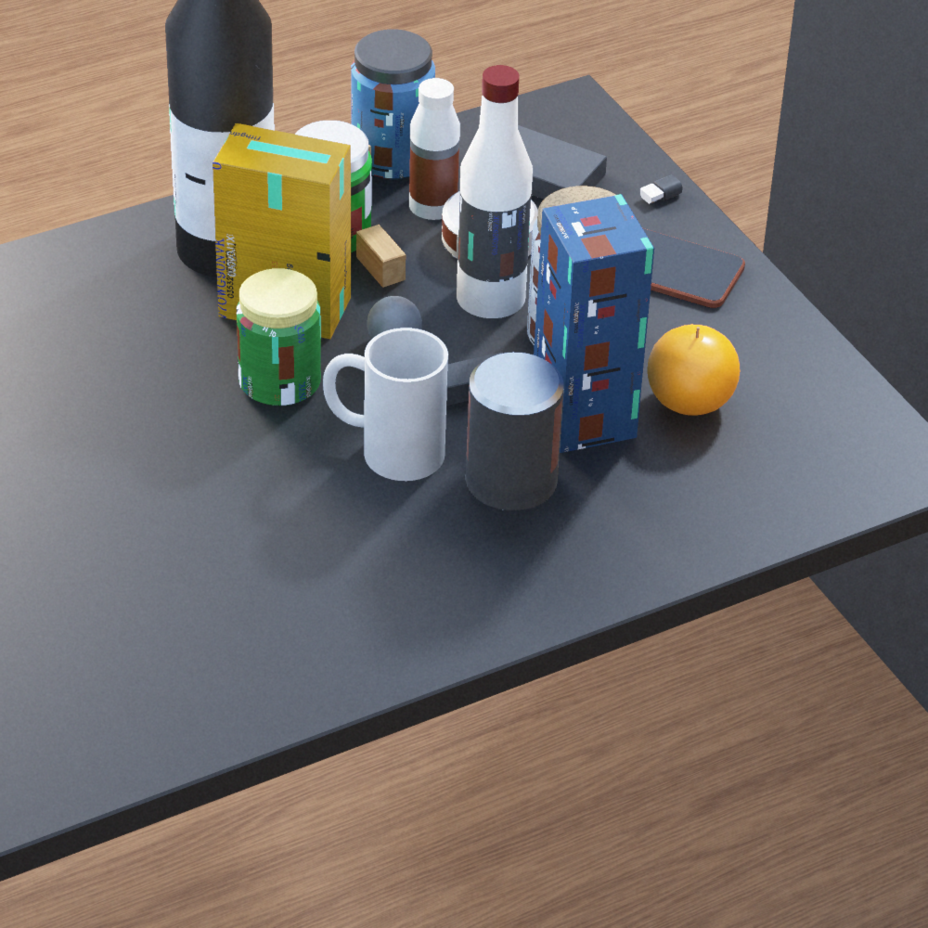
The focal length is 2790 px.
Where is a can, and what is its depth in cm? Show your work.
Position in the image: (513, 431)
Edge pixels: (511, 511), (517, 353)
Size in the image = √((517 − 511)² + (511 − 353)²) = 158 px
Real size ≈ 12.6 cm
Distance = focal length × real size / size in the image = 2790 × 12.6 / 158 = 222.5 cm
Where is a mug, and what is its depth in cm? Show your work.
Position in the image: (398, 402)
Edge pixels: (382, 475), (386, 331)
Size in the image = √((386 − 382)² + (475 − 331)²) = 144 px
Real size ≈ 11.7 cm
Distance = focal length × real size / size in the image = 2790 × 11.7 / 144 = 226.7 cm
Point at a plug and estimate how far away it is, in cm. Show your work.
Position in the image: (662, 189)
Edge pixels: (642, 198), (680, 182)
Size in the image = √((680 − 642)² + (198 − 182)²) = 41 px
Real size ≈ 3.9 cm
Distance = focal length × real size / size in the image = 2790 × 3.9 / 41 = 265.4 cm
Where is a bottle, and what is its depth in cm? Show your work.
Position in the image: (433, 149)
Edge pixels: (410, 148), (458, 149)
Size in the image = √((458 − 410)² + (149 − 148)²) = 48 px
Real size ≈ 4.3 cm
Distance = focal length × real size / size in the image = 2790 × 4.3 / 48 = 249.9 cm
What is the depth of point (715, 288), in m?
2.430
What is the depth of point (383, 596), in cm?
215.2
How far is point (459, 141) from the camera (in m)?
2.594
